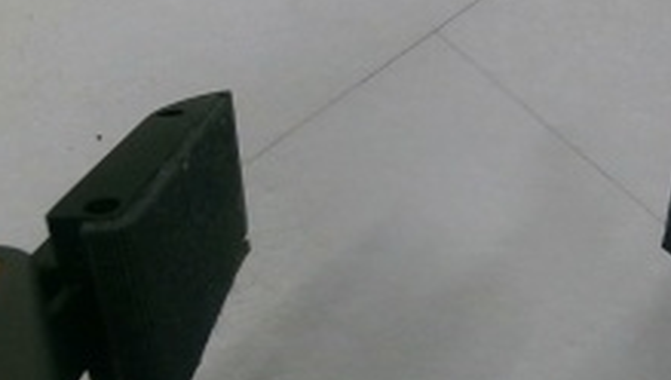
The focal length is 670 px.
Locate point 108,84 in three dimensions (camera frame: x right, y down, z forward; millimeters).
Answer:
(-51, -24, 159)

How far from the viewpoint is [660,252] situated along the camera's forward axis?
125 millimetres

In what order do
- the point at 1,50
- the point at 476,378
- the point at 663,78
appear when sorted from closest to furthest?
the point at 476,378 → the point at 663,78 → the point at 1,50

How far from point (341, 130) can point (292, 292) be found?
0.038 metres

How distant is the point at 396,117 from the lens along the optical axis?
0.147m

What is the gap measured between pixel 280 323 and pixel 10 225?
0.060 m

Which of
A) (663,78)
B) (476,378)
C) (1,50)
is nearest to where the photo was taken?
(476,378)

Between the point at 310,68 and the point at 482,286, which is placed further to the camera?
the point at 310,68

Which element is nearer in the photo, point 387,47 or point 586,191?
point 586,191

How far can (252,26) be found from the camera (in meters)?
0.164

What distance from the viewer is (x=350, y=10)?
163mm

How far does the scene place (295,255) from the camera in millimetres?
134

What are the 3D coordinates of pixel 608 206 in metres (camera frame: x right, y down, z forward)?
(0.056, 0.003, 0.131)

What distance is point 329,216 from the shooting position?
0.137 meters

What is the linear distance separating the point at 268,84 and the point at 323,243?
42 millimetres

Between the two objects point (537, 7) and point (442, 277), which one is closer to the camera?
point (442, 277)

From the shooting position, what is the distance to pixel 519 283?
0.126m

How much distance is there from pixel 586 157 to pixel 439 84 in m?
0.037

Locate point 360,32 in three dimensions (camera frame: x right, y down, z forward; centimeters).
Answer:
(0.6, -3.8, 16.0)

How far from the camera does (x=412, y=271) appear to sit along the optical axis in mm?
129

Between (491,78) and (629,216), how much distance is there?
0.144ft

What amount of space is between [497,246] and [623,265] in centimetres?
2.5

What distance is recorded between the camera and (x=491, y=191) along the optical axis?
0.136m
